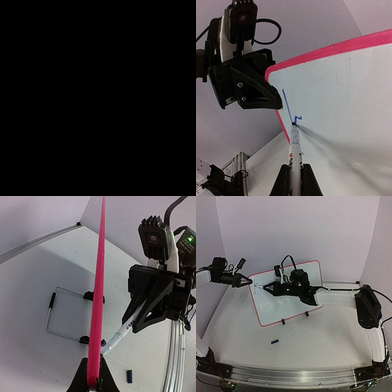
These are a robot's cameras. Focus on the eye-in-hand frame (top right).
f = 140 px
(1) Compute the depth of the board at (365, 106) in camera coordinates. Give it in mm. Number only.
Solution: 66
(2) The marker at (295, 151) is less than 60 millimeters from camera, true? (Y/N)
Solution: N
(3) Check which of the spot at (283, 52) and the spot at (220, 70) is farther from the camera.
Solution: spot at (283, 52)
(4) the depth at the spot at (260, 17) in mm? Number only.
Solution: 419
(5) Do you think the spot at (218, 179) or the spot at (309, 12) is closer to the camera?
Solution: spot at (218, 179)
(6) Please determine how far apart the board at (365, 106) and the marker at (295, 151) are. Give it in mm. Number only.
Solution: 62
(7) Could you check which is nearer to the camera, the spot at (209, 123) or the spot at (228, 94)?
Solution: spot at (228, 94)
